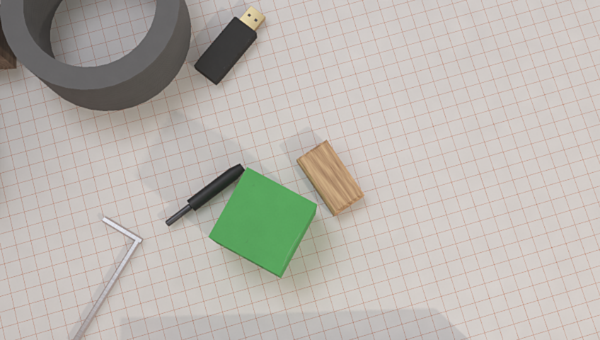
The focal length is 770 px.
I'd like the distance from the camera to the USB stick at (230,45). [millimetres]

474 millimetres

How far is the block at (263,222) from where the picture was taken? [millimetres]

420 millimetres

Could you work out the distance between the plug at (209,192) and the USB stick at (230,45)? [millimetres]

92 millimetres

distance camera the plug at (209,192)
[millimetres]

459 millimetres

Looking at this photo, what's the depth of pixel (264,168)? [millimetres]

470 millimetres

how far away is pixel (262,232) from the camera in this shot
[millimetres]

419 millimetres

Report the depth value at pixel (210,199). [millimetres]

462 millimetres

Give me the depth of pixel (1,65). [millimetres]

474 millimetres

